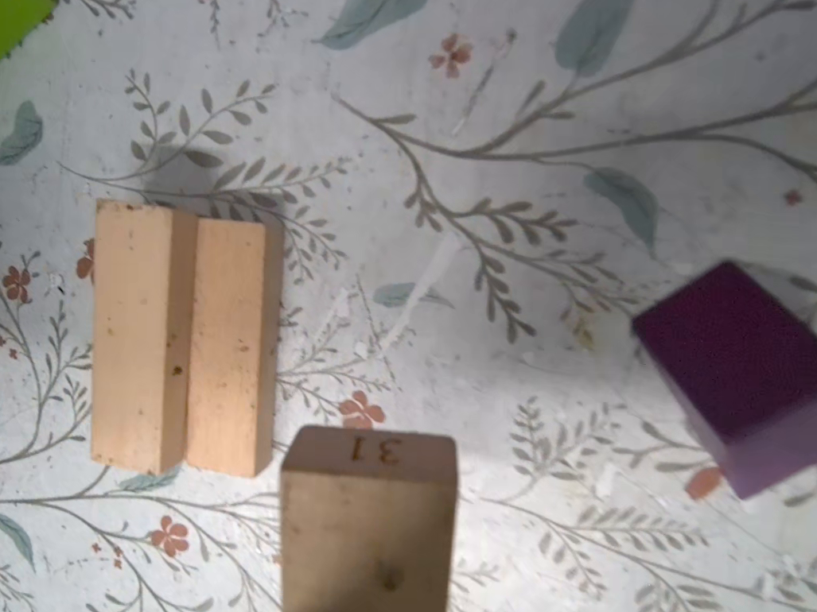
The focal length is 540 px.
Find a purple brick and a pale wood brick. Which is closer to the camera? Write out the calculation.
Purple brick: at (744, 377), depth ≈ 12.7 cm
Pale wood brick: at (367, 550), depth ≈ 7.5 cm
Comparison: 7.5 < 12.7
Answer: pale wood brick
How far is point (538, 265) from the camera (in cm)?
15.4
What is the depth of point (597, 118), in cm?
14.4
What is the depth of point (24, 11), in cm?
17.0
